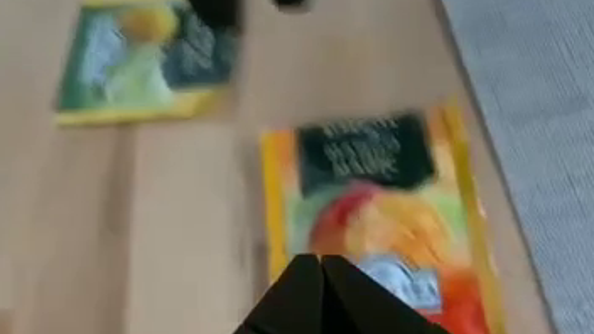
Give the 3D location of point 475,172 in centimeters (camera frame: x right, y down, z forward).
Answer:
(5.5, 0.2, 17.2)

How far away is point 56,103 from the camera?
0.222 m

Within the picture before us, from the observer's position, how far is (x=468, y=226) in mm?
162

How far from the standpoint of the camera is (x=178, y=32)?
0.728ft

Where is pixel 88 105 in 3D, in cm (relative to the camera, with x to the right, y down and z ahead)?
(-8.4, -2.5, 21.7)

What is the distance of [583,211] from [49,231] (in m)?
0.177

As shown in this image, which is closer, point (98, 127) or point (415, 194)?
point (415, 194)

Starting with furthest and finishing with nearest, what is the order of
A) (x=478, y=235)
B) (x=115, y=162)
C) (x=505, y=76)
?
(x=115, y=162), (x=505, y=76), (x=478, y=235)

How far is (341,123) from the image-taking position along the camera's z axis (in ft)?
0.620

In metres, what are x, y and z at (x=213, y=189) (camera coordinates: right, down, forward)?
(-0.029, 0.008, 0.190)

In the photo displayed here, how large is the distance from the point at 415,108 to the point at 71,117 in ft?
0.439

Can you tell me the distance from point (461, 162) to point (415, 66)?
0.040 metres

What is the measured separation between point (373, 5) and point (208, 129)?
7.7 centimetres

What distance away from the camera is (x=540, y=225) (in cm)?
16.0

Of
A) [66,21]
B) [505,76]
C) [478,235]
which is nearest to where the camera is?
[478,235]

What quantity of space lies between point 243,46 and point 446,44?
7.5 cm

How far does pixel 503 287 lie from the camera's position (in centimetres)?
15.5

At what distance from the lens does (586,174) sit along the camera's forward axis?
164 mm

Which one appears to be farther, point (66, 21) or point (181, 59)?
point (66, 21)

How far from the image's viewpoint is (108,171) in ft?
0.667

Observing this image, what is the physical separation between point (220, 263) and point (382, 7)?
111mm

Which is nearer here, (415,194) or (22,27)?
(415,194)

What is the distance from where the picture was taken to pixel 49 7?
0.251 m
